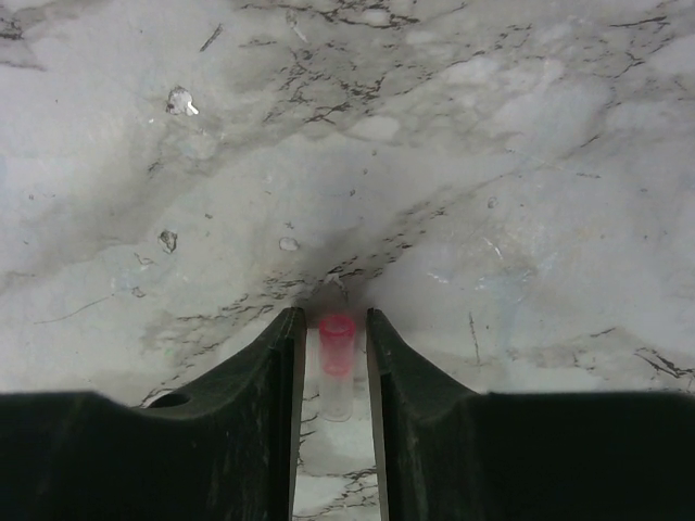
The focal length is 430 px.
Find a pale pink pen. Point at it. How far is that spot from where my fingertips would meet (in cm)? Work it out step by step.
Where the fingertips would meet: pixel (334, 319), depth ≈ 14.9 cm
Pale pink pen: pixel (337, 328), depth ≈ 15.0 cm
Forward = object depth - fingertip depth = 15.0 - 14.9 = 0.1 cm
Right of the fingertips ≈ 0.1 cm
Down from the fingertips ≈ 0.3 cm
Total distance = √(forward² + right² + down²) = √(0.1² + 0.1² + 0.3²) = 0.3 cm
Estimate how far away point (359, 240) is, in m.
0.140
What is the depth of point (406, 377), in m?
0.085
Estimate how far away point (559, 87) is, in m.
0.118
